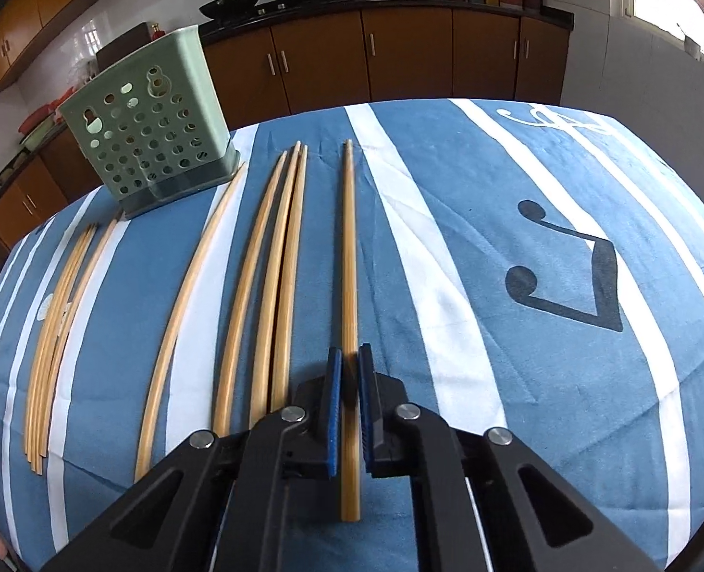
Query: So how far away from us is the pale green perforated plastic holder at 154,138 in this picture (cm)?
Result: Around 17.7 centimetres
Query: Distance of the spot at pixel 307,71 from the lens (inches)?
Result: Around 40.1 inches
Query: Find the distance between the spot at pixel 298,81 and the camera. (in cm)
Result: Around 105.0 centimetres
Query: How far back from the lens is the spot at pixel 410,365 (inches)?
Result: Around 4.9 inches
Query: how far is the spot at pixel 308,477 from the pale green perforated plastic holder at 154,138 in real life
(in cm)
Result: Around 25.0 centimetres
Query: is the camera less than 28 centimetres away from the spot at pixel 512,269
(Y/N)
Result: Y
